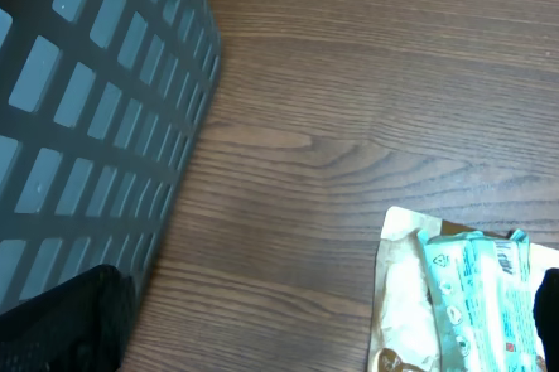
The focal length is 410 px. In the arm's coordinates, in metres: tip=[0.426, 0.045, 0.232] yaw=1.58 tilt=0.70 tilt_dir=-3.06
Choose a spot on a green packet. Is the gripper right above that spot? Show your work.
Green packet: at (477, 264)
Going straight down, the gripper lands at: (339, 260)
Gap right in the picture ≈ 0.097 m
Gap up in the picture ≈ -0.001 m
Picture right, in the arm's axes = (cos(yaw), sin(yaw)) = (cos(1.58), sin(1.58)) = (-0.009, 1.000)
Picture up, in the arm's axes = (-sin(yaw), cos(yaw)) = (-1.000, -0.009)
Move = gap right * picture right + gap up * picture up = 0.097 * (-0.009, 1.000) + (-0.001) * (-1.000, -0.009) = (0.000, 0.097) m
Goal = tip + move = (0.426, 0.045) + (0.000, 0.097) = (0.426, 0.142) m
Distance to move = sqrt(0.000^2 + 0.097^2) = 0.097 m
Lined up (within 0.02 m)? 0.097 >= 0.02, so no
